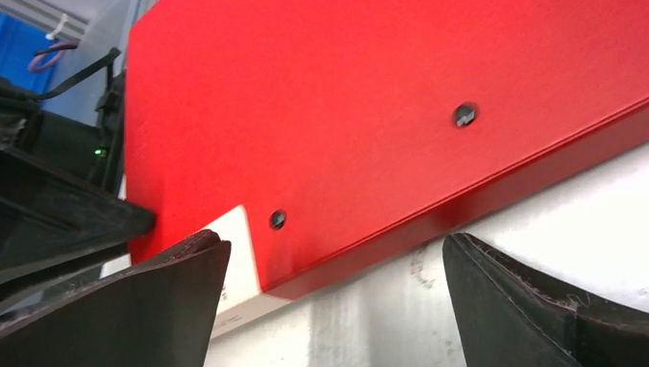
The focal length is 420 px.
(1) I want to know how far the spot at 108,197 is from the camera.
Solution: About 8.8 in.
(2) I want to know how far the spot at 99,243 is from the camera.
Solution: About 8.4 in.
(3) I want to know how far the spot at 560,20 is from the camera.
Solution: About 4.8 in.
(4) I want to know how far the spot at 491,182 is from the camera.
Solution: About 4.8 in.
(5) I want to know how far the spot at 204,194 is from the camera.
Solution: About 8.4 in.
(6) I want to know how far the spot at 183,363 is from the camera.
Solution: About 4.4 in.
